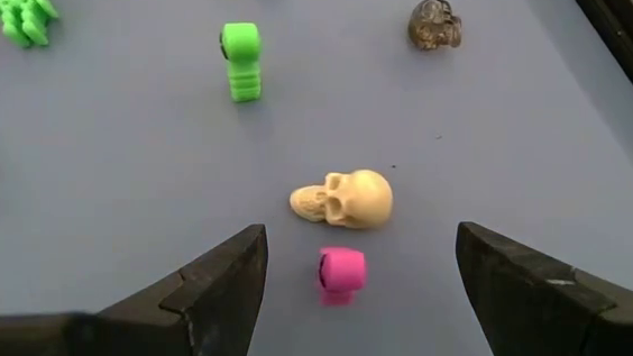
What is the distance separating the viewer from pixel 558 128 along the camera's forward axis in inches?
6.11

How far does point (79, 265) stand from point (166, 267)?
2.7 cm

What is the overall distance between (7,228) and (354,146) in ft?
0.396

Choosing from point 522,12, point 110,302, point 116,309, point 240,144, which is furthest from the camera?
point 522,12

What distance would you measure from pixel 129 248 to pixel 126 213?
0.012m

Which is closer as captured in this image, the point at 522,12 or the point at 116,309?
the point at 116,309

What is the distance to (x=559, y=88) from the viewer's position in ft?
0.531

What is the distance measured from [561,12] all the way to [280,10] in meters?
0.137

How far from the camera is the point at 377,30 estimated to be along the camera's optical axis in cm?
16.1

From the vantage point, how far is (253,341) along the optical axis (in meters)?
0.118

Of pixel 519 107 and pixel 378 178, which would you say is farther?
pixel 519 107

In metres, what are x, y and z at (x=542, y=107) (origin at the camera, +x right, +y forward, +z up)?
(0.099, 0.158, 0.031)

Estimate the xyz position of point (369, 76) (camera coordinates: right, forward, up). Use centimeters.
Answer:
(2.2, 15.3, 4.2)

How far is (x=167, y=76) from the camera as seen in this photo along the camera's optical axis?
0.470ft

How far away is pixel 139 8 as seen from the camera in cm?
15.1

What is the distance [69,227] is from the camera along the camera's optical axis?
4.82 inches

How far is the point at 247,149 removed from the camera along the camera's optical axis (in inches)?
5.42

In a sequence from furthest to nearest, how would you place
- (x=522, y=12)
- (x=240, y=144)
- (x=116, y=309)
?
1. (x=522, y=12)
2. (x=240, y=144)
3. (x=116, y=309)

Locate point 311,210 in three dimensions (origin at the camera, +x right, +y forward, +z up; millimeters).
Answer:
(-2, 128, -11)

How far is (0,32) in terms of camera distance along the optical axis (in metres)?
0.142

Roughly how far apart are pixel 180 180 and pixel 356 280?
0.239 ft

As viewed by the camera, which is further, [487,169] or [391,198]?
[487,169]

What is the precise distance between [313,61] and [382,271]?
0.088 metres
